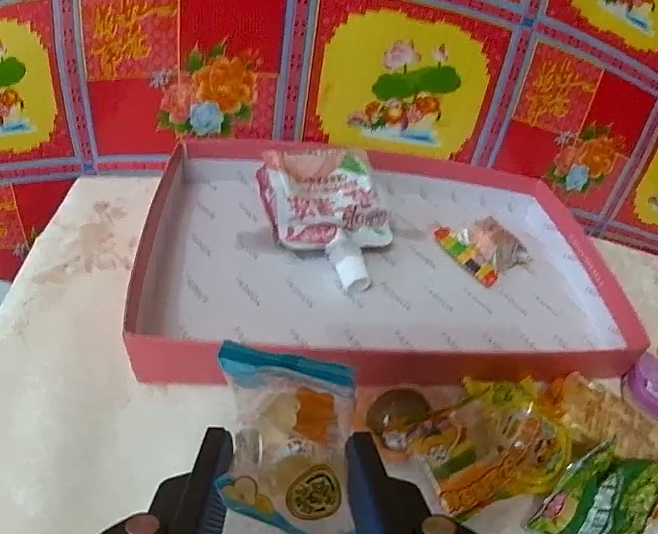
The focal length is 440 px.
**Let me check the distance from point x=210, y=403 to the white-and-red spouted pouch near x=323, y=204. Give it in centimeters.**
13.0 centimetres.

**Let me check the distance from point x=445, y=78 to the small multicoloured packet near x=480, y=251. Give it in centimeters.**
12.3 centimetres.

**Let me check the distance from point x=214, y=343 to point x=268, y=109. Give it in centimeters.**
18.8 centimetres.

**Let me check the distance from point x=102, y=483 to point x=76, y=35. Give it in centimeters.**
26.9 centimetres.

**Which is further into the scene, point x=210, y=403 or the small multicoloured packet near x=480, y=251?**
The small multicoloured packet near x=480, y=251.

